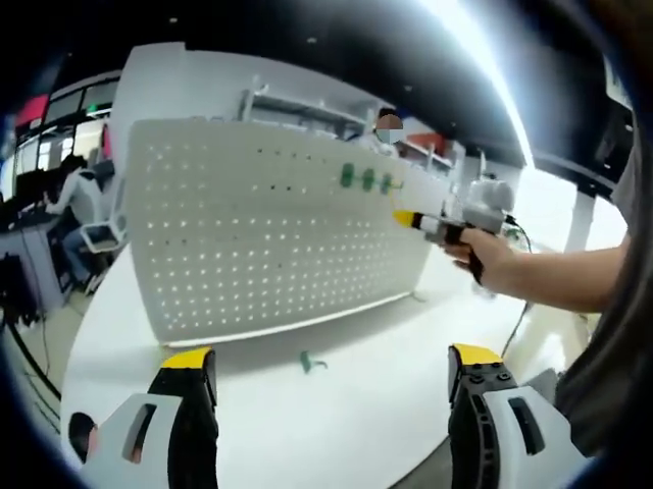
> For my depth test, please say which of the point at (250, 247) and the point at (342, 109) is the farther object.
point at (342, 109)
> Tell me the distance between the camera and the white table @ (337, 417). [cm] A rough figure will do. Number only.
25
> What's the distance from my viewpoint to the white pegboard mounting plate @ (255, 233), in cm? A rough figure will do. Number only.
31
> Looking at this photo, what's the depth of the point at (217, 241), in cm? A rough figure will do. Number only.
29
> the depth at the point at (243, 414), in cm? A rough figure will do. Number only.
23
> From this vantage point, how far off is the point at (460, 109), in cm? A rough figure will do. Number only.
254
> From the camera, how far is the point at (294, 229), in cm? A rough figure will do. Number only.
35
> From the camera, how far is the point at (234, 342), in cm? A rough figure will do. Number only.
36
